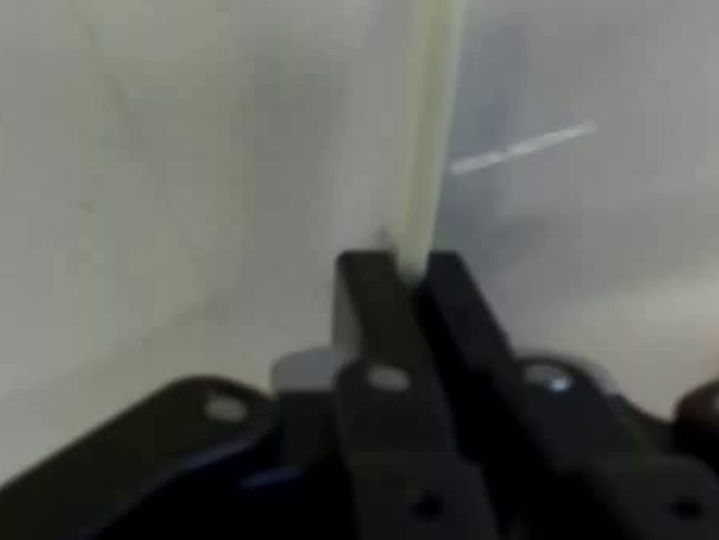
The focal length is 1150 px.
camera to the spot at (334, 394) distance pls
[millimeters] 128 mm
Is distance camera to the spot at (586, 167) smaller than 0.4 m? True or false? True
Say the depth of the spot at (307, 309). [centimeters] 19.0 cm
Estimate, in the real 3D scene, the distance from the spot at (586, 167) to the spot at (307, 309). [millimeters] 49 mm
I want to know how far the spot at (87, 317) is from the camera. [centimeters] 18.2 cm
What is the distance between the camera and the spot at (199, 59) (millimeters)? 158 mm
